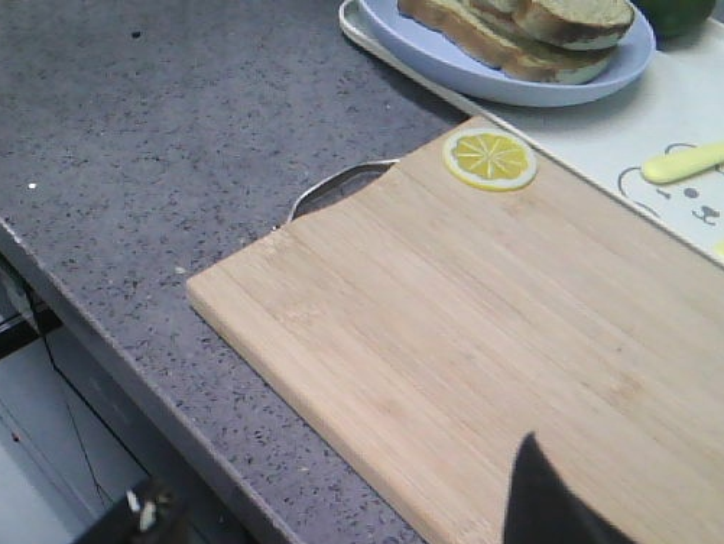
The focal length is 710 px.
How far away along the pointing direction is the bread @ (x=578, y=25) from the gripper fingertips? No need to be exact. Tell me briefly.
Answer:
Approx. 410 millimetres.
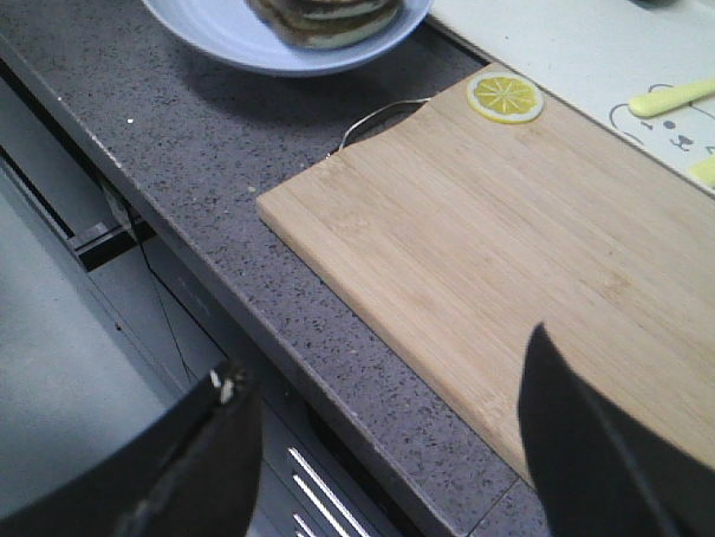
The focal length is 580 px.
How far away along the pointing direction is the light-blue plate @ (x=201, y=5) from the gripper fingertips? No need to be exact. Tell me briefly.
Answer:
Approx. 412 millimetres.
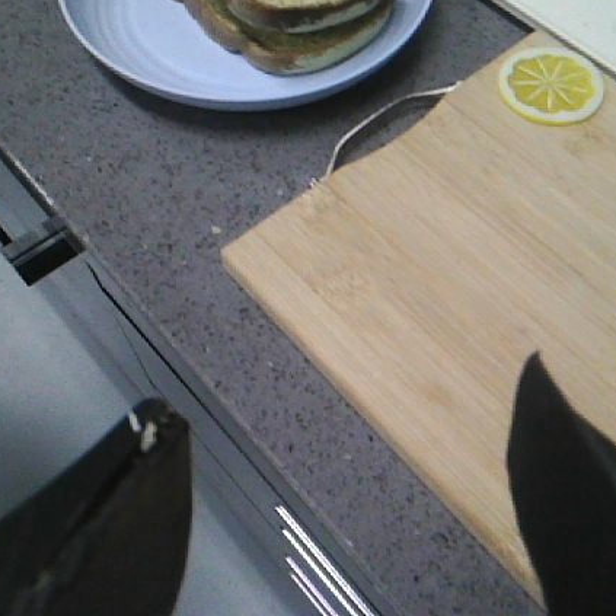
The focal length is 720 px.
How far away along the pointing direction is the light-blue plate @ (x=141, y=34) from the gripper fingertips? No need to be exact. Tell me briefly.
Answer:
Approx. 360 millimetres.
